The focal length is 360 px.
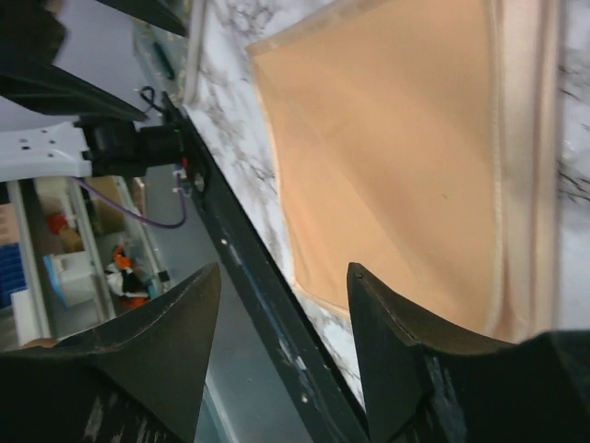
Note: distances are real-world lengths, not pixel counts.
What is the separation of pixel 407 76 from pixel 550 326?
0.520 feet

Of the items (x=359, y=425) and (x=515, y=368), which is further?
(x=359, y=425)

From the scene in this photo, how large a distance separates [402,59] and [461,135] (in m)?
0.060

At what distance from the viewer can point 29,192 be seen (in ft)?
7.752

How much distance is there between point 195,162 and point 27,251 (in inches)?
83.05

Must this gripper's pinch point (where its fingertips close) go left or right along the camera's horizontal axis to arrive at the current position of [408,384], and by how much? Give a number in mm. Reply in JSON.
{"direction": "right", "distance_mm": 27}

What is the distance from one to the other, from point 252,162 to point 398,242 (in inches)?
8.57

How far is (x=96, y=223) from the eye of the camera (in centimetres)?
246.2

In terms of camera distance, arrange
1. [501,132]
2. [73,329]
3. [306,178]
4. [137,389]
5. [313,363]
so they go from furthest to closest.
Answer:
1. [73,329]
2. [313,363]
3. [306,178]
4. [501,132]
5. [137,389]

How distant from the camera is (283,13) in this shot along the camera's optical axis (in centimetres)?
30.2

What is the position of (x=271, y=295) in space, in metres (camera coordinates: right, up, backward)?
(-0.033, -0.091, -0.456)

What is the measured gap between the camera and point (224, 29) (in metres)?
0.394

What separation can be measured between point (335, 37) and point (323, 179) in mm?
109

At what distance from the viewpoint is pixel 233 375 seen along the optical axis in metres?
0.665

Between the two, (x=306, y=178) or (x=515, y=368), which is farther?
(x=306, y=178)

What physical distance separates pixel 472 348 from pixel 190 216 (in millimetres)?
635

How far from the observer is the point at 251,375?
583mm

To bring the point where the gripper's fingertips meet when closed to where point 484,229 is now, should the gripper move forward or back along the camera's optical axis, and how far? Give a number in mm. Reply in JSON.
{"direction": "forward", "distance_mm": 51}

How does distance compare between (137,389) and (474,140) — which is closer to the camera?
(137,389)

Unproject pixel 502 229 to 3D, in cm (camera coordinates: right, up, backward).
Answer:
(10.9, -0.3, -19.1)

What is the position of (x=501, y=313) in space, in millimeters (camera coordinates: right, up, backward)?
(115, -51, -203)

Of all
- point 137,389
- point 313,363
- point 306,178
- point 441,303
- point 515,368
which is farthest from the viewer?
point 313,363

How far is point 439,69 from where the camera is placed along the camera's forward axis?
0.200 metres

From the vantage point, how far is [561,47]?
0.499 ft

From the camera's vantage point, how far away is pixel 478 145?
0.191m

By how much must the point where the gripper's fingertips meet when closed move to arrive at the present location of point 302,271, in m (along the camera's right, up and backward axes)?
(0.011, -0.030, -0.224)

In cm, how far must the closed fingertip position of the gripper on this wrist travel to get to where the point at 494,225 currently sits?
12.3
